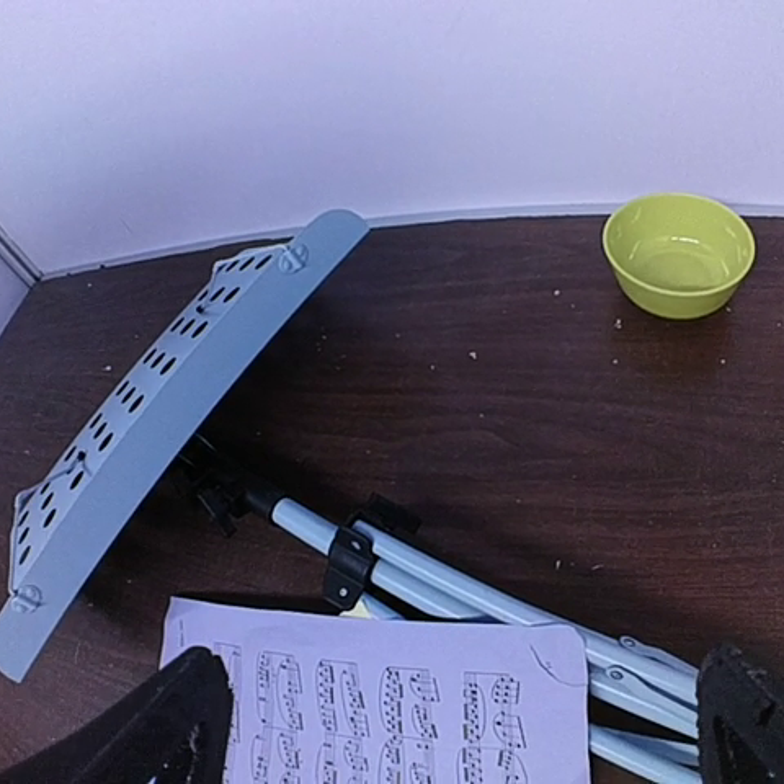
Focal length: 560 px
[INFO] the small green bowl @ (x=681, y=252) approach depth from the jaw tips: 35 cm
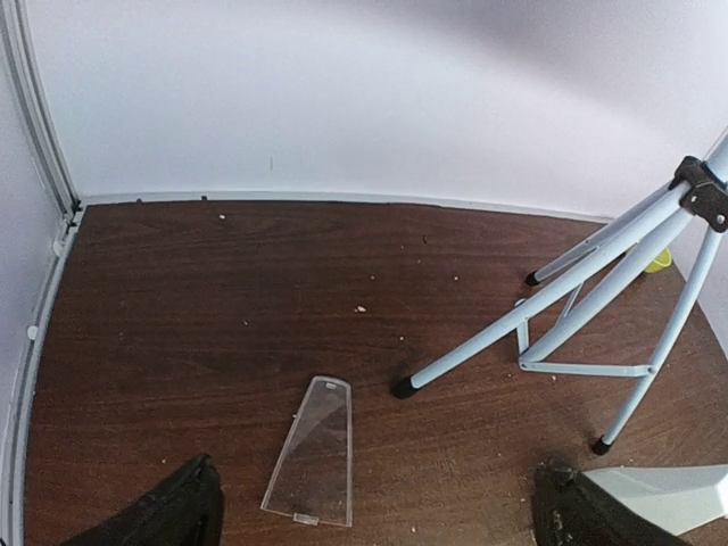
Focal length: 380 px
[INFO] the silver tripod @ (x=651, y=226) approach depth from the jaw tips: 15 cm
